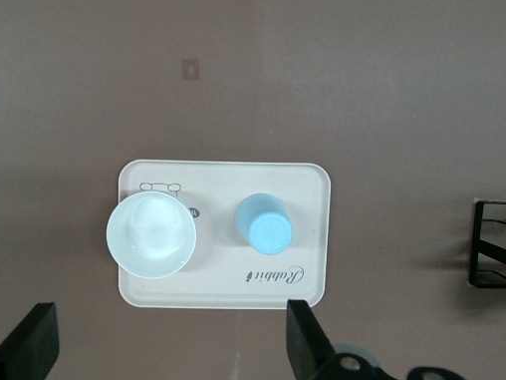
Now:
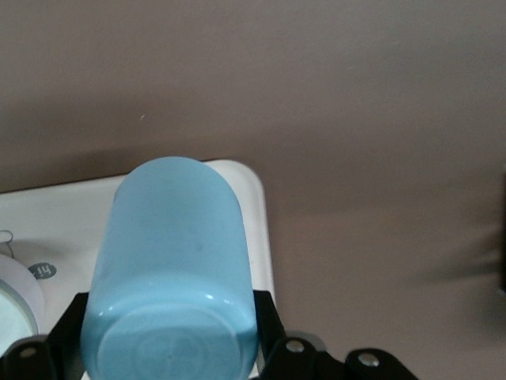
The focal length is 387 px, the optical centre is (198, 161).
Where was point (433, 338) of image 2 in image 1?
[423, 309]
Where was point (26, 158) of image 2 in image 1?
[201, 143]
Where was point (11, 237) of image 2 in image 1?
[179, 188]
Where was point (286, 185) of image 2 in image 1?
[343, 186]
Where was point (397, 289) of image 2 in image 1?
[402, 268]
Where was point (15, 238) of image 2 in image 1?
[181, 190]
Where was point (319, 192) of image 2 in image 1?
[361, 195]
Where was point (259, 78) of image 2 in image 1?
[337, 123]
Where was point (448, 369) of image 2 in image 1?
[431, 335]
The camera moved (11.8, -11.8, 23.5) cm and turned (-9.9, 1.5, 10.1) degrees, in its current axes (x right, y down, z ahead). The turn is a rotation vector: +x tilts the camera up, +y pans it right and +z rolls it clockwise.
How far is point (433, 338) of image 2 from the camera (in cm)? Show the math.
Match in image 1: (423, 309)
Lens distortion: small
With the camera's turn undone = (423, 309) rotated by (9.9, -1.5, -10.1) degrees = (417, 197)
Parallax in y = 197 - 338 = -141 px
Pixels from centre = 197 - 161 = 36 px
Depth = (focal length × move down - pixels from centre × move ahead) / parallax = (387 × (-11.8) - 36 × 23.5) / (-141) = (-4566.6 - 846) / (-141) = -5412.6 / (-141) = 38.4 cm
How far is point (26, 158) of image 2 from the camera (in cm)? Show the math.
Match in image 1: (201, 143)
Lens distortion: small
With the camera's turn undone = (201, 143) rotated by (9.9, -1.5, -10.1) degrees = (182, 76)
Parallax in x = 182 - 26 = 156 px
Pixels from centre = 182 - 198 = -16 px
Depth = (focal length × move right - pixels from centre × move ahead) / parallax = (387 × 11.8 - (-16) × 23.5) / 156 = (4566.6 - (-376)) / 156 = 4942.6 / 156 = 31.7 cm
